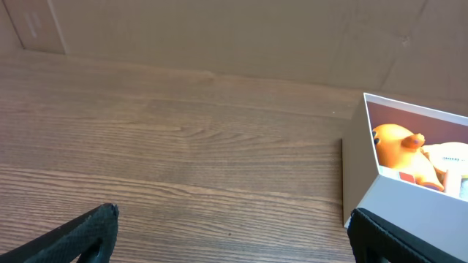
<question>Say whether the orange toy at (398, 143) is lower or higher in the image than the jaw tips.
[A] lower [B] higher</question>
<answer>[B] higher</answer>
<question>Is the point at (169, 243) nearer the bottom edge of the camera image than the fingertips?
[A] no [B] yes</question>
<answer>[B] yes</answer>
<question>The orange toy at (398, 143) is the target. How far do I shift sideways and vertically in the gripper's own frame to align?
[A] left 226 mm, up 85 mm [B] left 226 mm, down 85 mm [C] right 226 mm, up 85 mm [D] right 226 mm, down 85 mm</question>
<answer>[D] right 226 mm, down 85 mm</answer>
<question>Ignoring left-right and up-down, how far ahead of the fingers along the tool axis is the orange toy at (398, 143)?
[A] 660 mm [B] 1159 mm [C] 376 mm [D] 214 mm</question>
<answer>[D] 214 mm</answer>
